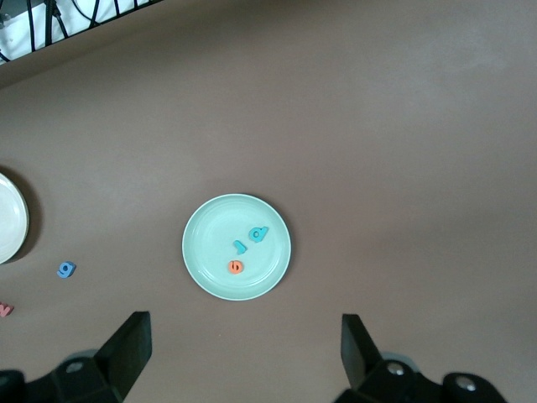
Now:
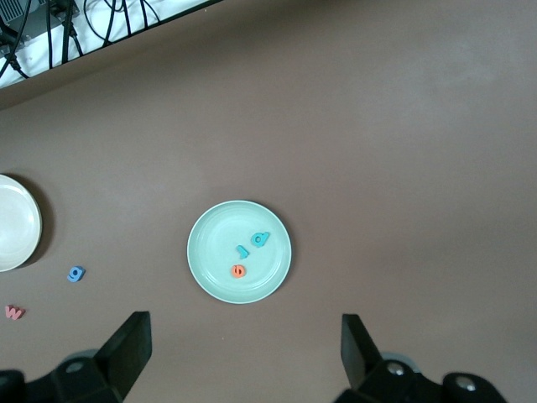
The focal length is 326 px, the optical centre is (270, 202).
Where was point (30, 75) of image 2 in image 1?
[11, 59]
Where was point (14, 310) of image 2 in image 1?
[2, 306]
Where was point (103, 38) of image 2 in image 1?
[90, 18]
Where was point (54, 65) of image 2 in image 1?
[37, 47]
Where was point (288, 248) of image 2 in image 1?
[287, 243]
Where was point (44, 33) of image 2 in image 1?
[25, 12]
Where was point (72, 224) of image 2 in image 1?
[61, 218]
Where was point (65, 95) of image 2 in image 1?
[49, 80]
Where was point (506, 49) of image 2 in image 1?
[520, 34]
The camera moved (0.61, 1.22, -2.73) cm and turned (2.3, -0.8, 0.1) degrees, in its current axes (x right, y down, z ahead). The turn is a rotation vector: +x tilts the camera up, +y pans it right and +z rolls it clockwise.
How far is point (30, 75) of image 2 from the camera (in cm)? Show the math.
In image 1: (11, 59)
Lens distortion: small
Corrected for the turn = (11, 59) rotated by (-2.3, 0.8, -0.1) degrees = (22, 76)
Shift in x = 22 − 30 = -8 px, too small to triangulate
Estimated depth ≈ 64.9 cm
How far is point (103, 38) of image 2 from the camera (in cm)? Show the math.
In image 1: (90, 18)
Lens distortion: small
Corrected for the turn = (90, 18) rotated by (-2.3, 0.8, -0.1) degrees = (99, 36)
Shift in x = 99 − 103 = -4 px, too small to triangulate
Estimated depth ≈ 62.9 cm
